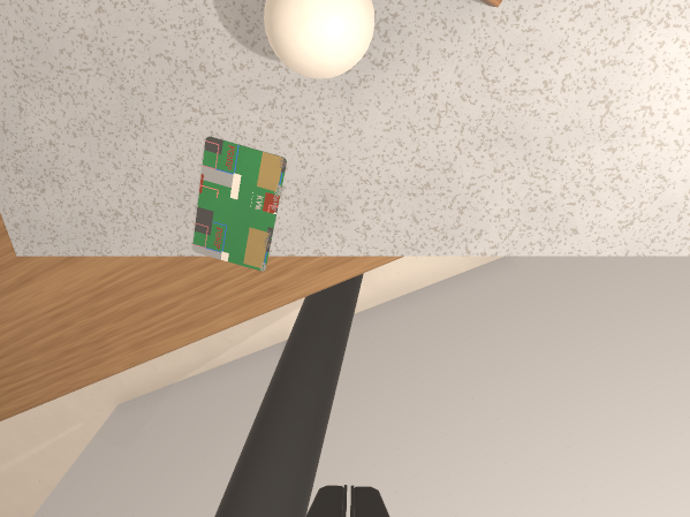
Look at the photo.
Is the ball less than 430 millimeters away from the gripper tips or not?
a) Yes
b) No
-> a
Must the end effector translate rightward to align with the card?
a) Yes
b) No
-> b
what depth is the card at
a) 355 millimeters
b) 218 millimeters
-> a
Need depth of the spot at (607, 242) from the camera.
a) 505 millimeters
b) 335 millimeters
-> b
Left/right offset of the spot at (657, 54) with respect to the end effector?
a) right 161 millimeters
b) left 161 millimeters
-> a
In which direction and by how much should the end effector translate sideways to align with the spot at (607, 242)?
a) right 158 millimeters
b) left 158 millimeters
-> a
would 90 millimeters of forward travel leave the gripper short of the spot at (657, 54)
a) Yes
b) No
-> a
